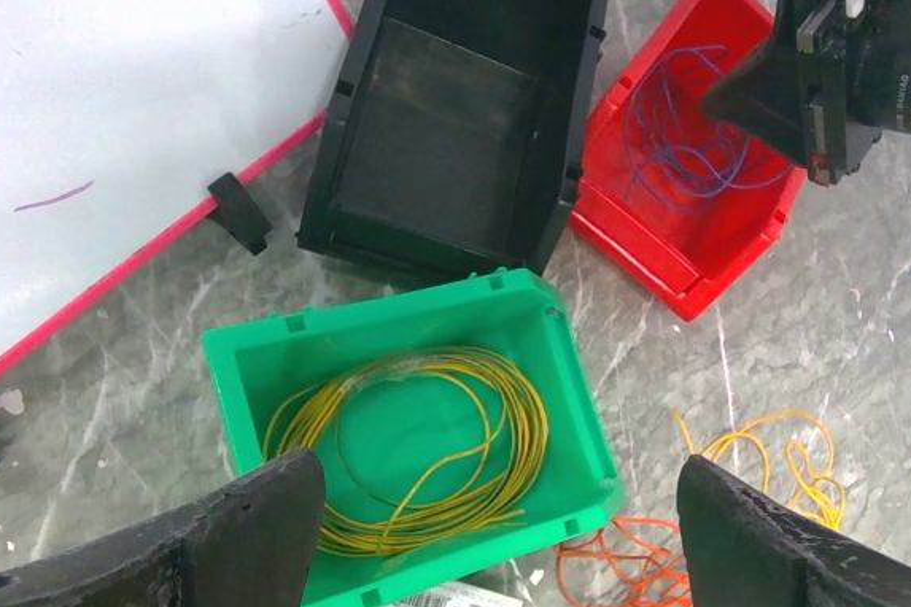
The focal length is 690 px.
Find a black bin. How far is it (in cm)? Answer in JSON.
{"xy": [450, 153], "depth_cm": 40.5}
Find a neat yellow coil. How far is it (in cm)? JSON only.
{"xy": [474, 507], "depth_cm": 35.3}
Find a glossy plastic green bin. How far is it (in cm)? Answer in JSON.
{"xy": [407, 420], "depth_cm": 35.6}
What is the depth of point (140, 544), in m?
0.091
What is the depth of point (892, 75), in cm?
27.2
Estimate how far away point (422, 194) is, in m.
0.391
